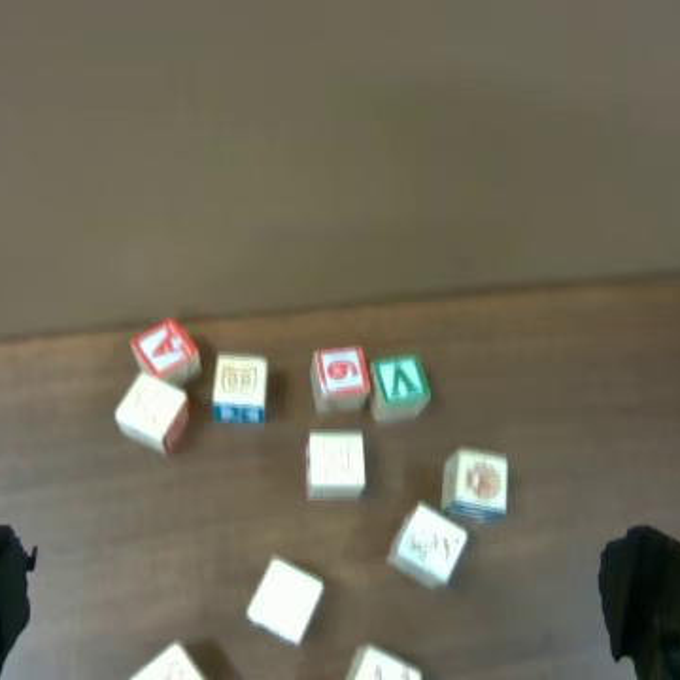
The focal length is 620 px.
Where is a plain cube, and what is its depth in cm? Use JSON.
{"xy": [280, 607], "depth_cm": 30.5}
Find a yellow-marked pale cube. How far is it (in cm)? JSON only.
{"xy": [431, 539], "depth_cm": 32.8}
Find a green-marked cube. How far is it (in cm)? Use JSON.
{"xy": [397, 374], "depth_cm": 37.1}
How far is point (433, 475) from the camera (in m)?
0.377
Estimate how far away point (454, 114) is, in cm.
29.3
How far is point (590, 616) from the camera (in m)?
0.347
